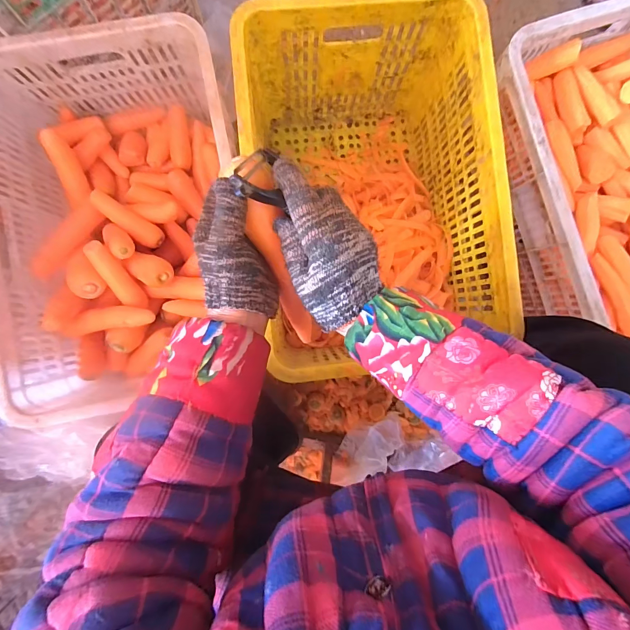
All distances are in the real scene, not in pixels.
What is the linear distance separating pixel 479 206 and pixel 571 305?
0.752 feet

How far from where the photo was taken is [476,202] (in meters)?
0.526

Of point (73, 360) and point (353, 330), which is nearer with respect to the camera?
point (353, 330)

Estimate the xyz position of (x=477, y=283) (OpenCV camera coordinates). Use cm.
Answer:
(26.5, -5.2, 55.3)

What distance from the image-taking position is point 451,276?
638 millimetres

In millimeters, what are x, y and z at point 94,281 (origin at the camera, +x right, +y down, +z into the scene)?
(-341, -53, 528)

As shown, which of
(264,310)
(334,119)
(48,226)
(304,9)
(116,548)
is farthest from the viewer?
(334,119)

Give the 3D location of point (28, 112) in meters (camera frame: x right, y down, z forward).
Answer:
(-0.485, -0.345, 0.565)

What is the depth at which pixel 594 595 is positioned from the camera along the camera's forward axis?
0.481 ft

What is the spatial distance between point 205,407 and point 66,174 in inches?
21.43

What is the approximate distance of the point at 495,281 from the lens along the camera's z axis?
0.498 meters

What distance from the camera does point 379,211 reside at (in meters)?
0.648

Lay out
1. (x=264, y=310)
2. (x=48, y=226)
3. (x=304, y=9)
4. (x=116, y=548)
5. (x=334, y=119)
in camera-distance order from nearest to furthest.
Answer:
(x=116, y=548) < (x=264, y=310) < (x=304, y=9) < (x=48, y=226) < (x=334, y=119)

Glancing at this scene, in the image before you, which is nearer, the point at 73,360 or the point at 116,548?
the point at 116,548

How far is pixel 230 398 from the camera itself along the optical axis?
270mm

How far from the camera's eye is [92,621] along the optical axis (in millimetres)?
187

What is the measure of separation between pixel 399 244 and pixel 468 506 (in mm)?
472

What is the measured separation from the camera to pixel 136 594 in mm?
201

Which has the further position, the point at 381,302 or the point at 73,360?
the point at 73,360

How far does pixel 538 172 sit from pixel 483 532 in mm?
519

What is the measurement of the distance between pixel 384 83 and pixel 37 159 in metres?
0.643

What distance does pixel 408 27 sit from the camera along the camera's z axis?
0.508m

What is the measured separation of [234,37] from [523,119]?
43.9cm
